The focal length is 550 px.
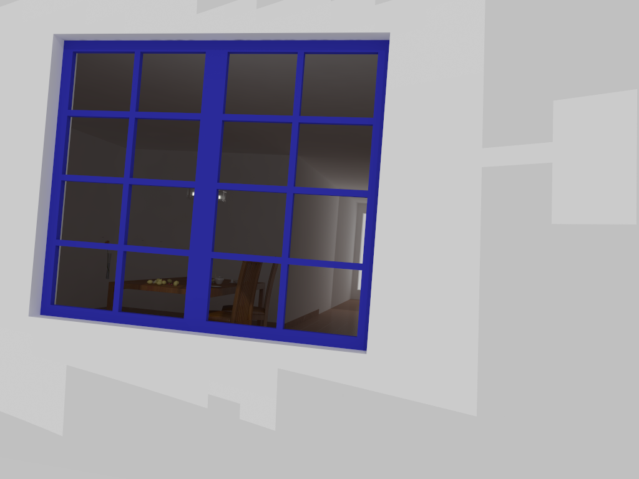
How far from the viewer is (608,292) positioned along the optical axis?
225cm

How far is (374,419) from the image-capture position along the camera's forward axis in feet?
7.92

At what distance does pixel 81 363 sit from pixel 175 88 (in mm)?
2969

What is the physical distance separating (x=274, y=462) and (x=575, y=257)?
158cm

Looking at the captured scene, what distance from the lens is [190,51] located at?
8.99ft

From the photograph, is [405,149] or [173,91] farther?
[173,91]

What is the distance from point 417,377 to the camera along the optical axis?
2383 mm

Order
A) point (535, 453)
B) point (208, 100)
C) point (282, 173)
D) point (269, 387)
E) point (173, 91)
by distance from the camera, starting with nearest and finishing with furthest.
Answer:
1. point (535, 453)
2. point (269, 387)
3. point (208, 100)
4. point (173, 91)
5. point (282, 173)

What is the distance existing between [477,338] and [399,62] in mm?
1250

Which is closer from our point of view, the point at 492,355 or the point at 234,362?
the point at 492,355

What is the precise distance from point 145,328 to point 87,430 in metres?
0.57

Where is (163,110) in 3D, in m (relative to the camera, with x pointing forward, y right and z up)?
(5.77, -1.62, 1.35)

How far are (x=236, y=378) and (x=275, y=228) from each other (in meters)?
5.45

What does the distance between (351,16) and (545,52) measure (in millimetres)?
855

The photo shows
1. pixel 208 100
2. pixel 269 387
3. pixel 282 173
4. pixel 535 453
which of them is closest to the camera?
pixel 535 453

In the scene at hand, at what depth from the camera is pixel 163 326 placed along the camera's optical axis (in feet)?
8.90

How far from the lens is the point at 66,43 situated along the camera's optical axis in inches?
113

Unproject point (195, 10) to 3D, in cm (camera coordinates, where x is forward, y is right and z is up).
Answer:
(265, -59, 110)

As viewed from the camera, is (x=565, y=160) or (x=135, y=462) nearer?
(x=565, y=160)

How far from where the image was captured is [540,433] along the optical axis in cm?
228

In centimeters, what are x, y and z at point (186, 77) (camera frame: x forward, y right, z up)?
(455, -109, 134)

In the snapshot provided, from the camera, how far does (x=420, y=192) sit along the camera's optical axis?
2.41m

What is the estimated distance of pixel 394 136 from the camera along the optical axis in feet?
8.01
